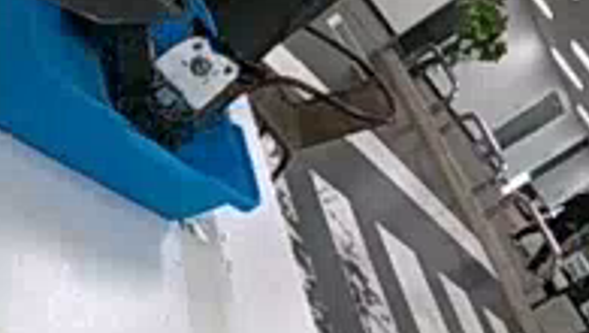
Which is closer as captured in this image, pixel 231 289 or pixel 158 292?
pixel 158 292

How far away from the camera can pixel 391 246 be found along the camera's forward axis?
161.97 inches

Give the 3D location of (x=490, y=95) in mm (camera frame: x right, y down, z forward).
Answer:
(2480, -905, 8027)

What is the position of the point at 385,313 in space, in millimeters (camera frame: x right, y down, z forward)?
(465, 747, 3305)

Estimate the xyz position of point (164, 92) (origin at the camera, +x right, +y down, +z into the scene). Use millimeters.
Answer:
(-114, -67, 630)

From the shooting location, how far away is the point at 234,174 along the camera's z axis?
63.4 centimetres

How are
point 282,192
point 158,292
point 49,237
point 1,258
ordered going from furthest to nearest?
point 282,192, point 158,292, point 49,237, point 1,258

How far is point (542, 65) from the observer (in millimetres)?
7798

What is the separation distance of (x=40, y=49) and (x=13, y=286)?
15.6 centimetres

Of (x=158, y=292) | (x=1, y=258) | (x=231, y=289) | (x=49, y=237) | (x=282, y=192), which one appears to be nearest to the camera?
(x=1, y=258)

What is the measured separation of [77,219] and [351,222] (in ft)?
10.717

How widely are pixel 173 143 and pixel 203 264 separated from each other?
0.119 metres

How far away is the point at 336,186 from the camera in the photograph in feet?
12.707

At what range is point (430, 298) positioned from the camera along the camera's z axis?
165.37 inches

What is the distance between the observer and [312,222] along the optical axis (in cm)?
321.2

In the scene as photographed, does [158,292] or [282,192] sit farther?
[282,192]

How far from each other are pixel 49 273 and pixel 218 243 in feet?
0.726

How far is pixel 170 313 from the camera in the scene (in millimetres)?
544

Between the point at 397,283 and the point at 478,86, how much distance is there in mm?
4921

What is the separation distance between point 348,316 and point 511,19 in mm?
6117

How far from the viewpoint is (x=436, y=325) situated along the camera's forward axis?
12.954ft

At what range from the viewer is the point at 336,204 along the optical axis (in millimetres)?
3663
